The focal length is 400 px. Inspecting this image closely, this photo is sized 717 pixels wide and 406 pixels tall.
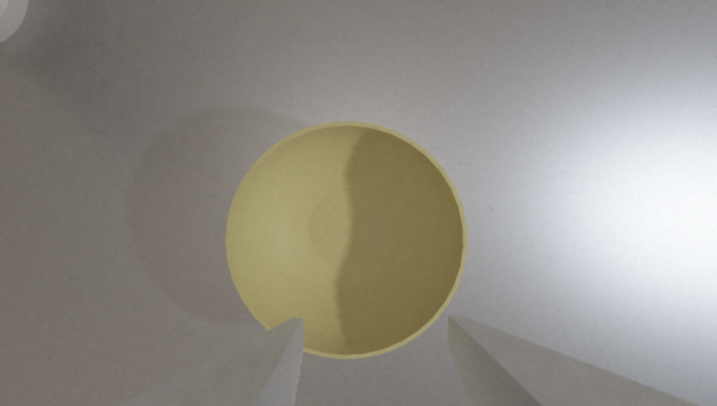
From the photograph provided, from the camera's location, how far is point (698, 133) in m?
0.33

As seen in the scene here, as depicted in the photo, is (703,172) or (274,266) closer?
(274,266)

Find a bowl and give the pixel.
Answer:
[347, 238]

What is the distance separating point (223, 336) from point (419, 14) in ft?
1.03

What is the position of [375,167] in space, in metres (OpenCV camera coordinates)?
(0.014, -0.028, 0.316)

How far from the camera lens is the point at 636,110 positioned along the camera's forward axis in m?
0.33

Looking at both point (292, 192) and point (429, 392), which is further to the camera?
point (429, 392)

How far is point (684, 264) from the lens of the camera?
34.4 centimetres

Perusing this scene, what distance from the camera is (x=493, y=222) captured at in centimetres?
33.7

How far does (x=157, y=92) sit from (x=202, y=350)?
0.22 meters

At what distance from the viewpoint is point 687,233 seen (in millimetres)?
341

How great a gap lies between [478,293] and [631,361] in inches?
5.98

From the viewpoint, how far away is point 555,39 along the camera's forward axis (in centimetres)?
32.2

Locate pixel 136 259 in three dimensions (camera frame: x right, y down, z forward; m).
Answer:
(-0.187, 0.047, 0.335)

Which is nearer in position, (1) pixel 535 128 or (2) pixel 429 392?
(1) pixel 535 128

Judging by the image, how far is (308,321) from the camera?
1.004 ft

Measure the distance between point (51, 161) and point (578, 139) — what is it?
436mm

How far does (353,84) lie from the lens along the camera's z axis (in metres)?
0.32
